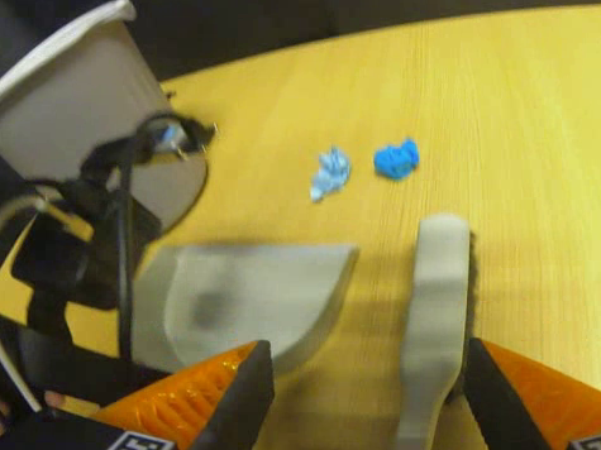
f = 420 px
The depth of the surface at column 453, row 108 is 16.1 in.
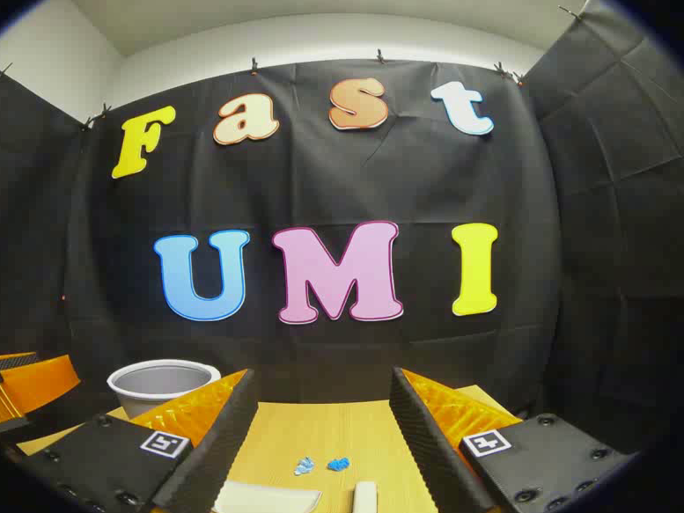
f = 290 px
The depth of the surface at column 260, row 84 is 34.6 in.
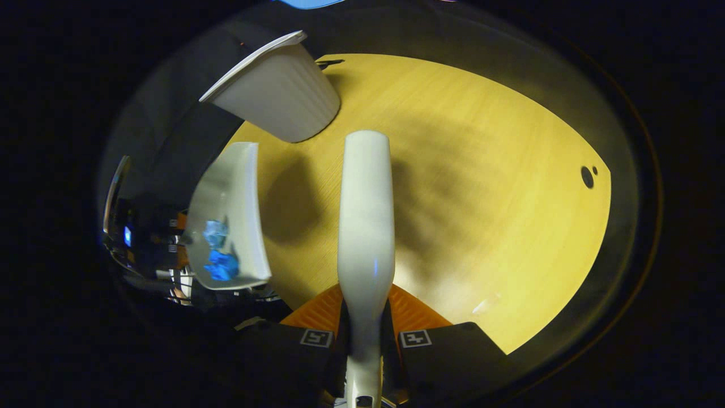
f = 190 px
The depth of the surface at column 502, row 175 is 11.2 in.
